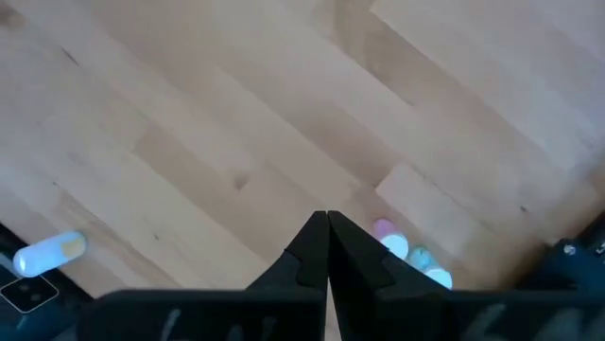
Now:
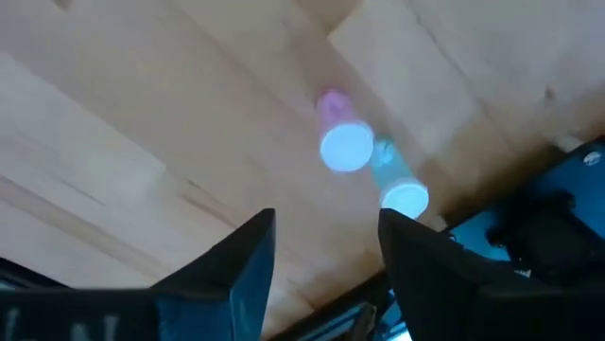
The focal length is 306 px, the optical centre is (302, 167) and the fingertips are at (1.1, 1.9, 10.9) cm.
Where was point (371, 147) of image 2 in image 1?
[407, 248]
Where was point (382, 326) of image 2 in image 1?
out of view
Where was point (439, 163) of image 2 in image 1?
[462, 262]
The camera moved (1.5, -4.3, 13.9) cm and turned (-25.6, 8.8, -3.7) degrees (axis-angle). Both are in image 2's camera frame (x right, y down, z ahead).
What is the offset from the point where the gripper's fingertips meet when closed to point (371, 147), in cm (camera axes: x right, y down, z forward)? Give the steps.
In image 1: (407, 248)
Lens distortion: small
With the camera's turn undone = (407, 248) rotated by (25.6, -8.8, 3.7) degrees = (354, 113)
Disparity in y = 113 - 147 = -34 px
Pixels from centre = 113 - 167 = -54 px
Depth = (focal length * move down - pixels from centre * move ahead) / disparity = (306 * (-4.3) - (-54) * 13.9) / (-34) = (-1315.8 - (-750.6)) / (-34) = -565.2 / (-34) = 16.6 cm
Right of the camera = (x - centre x) * depth / focal length = (371 - 302) * 16.6 / 306 = 3.7 cm
Down from the camera = (y - centre y) * depth / focal length = (147 - 167) * 16.6 / 306 = -1.1 cm
Offset = (right, down, depth) - fingertips = (3.7, -1.1, 16.6) - (1.1, 1.9, 10.9) = (2.6, -3.0, 5.7) cm
If I closed now, would that point be between the fingertips? no
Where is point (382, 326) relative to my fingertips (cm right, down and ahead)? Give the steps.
In image 1: out of view, so can't triangulate
Depth by eye ≈ 27.3 cm
Right of the camera = (x - centre x) * depth / focal length = (382 - 302) * 27.3 / 306 = 7.1 cm
Down from the camera = (y - centre y) * depth / focal length = (326 - 167) * 27.3 / 306 = 14.2 cm
Offset = (right, down, depth) - fingertips = (7.1, 14.2, 27.3) - (1.1, 1.9, 10.9) = (6.0, 12.3, 16.4) cm
If I closed now, would that point be between the fingertips? no
